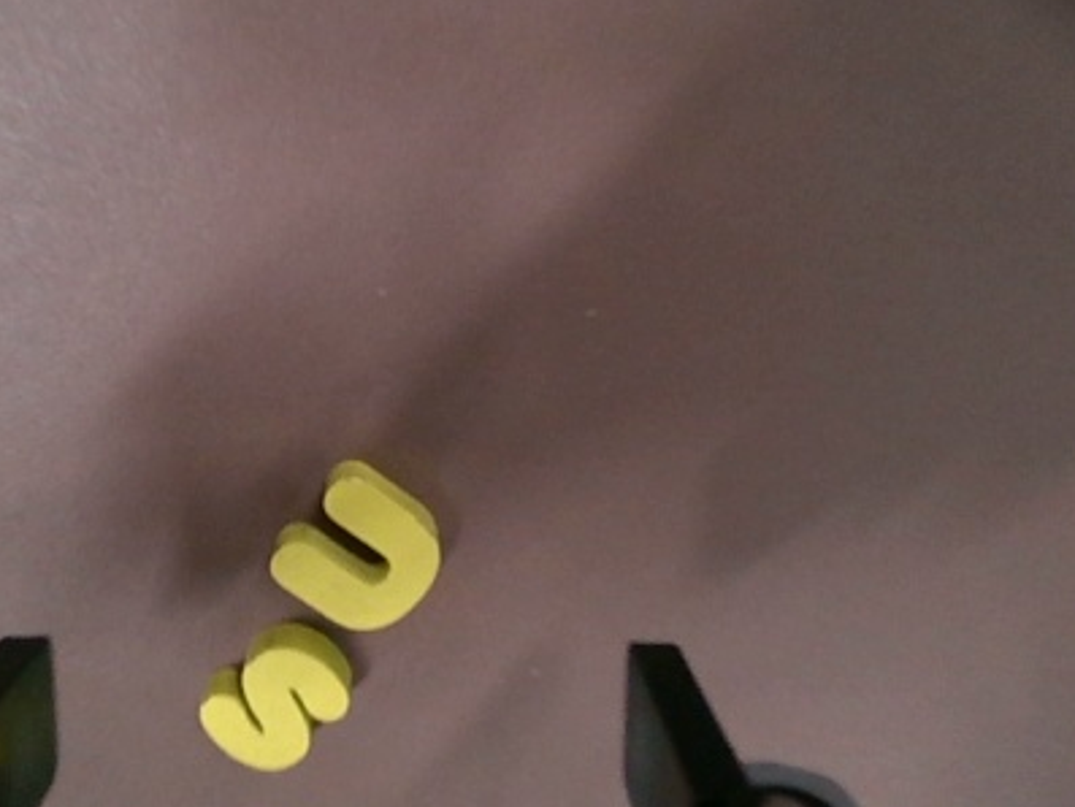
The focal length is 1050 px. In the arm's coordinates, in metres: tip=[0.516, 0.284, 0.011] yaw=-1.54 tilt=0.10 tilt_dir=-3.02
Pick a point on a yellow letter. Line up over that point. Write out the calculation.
Yellow letter: at (353, 591)
Going straight down, the gripper lands at: (352, 631)
Gap right in the image ≈ 0.000 m
Gap up in the image ≈ 0.008 m
Image right, in the arm's axes = (cos(yaw), sin(yaw)) = (cos(-1.54), sin(-1.54)) = (0.031, -1.000)
Image up, in the arm's axes = (-sin(yaw), cos(yaw)) = (1.000, 0.031)
Move = gap right × image right + gap up × image up = 0.000 × (0.031, -1.000) + 0.008 × (1.000, 0.031) = (0.008, 0.000) m
Target = tip + move = (0.516, 0.284) + (0.008, 0.000) = (0.524, 0.284) m
Distance to move = √(0.008² + 0.000²) = 0.008 m
Lined up before the move (within 0.02 m)? 0.008 < 0.02, so yes
